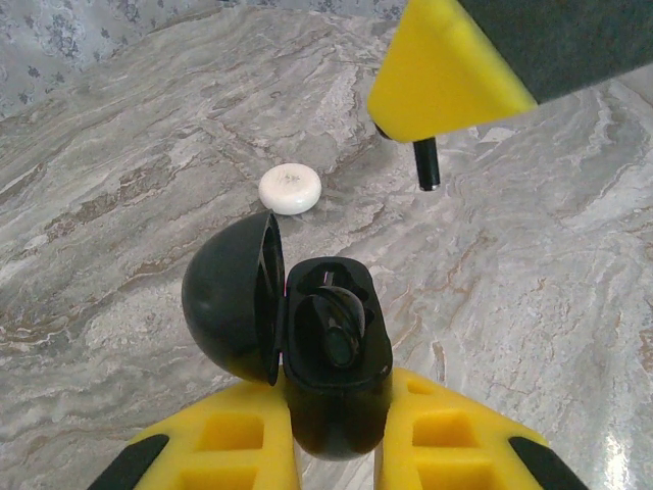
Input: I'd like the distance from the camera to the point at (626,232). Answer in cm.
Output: 28.8 cm
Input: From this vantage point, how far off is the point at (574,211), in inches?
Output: 11.9 in
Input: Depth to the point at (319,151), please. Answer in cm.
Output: 36.8 cm
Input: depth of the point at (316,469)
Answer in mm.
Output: 200 mm
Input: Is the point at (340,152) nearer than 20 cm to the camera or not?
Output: no
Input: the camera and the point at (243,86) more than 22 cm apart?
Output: yes
